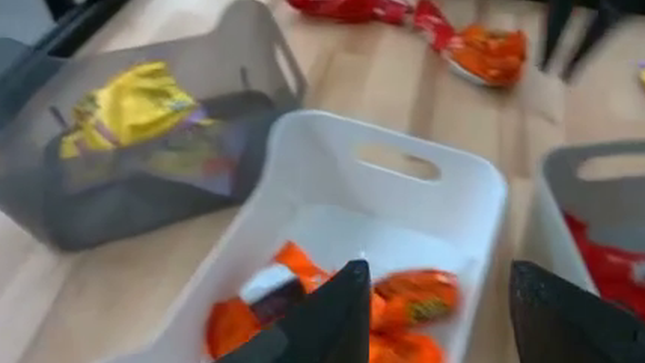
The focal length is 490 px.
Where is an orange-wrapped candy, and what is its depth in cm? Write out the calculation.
Position in the image: (418, 294)
Edge pixels: (415, 270), (415, 326)
Apparent size = 326 - 270 = 56 px
Real size: about 3.3 cm
Depth = focal length * real size / apparent size = 490 * 3.3 / 56 = 28.9 cm
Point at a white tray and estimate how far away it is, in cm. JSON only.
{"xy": [335, 204], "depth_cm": 34.0}
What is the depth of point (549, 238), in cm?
26.7
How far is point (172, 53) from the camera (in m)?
0.377
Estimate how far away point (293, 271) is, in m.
0.272
